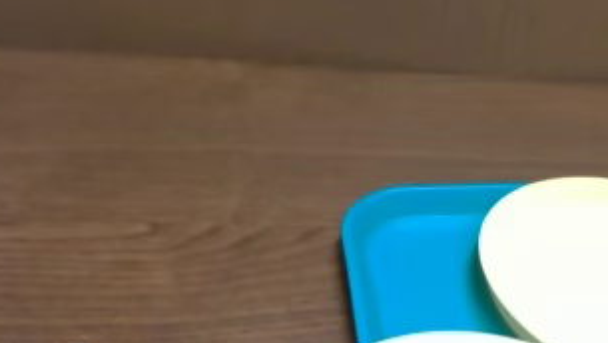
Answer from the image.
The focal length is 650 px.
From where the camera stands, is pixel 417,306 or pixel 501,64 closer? pixel 417,306
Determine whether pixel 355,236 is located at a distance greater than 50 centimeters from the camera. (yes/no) no
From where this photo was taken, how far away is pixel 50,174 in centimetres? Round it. 44 centimeters
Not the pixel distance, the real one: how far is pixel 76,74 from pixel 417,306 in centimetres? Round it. 37 centimeters
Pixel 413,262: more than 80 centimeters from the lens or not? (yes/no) no
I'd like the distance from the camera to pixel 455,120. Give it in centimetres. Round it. 53 centimeters
